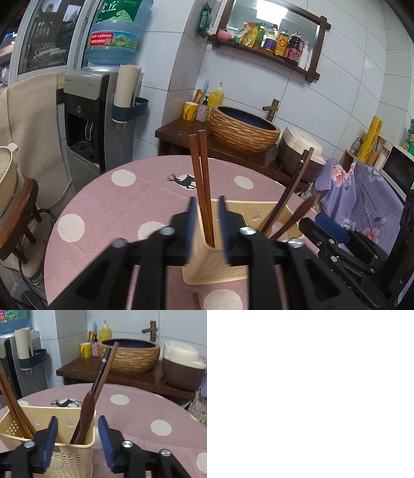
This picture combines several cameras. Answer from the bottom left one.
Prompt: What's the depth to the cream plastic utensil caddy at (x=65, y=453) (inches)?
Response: 5.6 inches

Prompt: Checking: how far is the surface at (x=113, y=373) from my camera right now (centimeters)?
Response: 69.6 centimeters

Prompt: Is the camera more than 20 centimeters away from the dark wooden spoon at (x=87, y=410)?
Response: No

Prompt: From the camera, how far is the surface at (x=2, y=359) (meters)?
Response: 0.564 meters

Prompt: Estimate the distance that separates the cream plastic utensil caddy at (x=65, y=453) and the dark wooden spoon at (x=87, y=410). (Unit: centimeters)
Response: 6.1 centimeters

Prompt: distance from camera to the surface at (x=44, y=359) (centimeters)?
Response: 72.1 centimeters

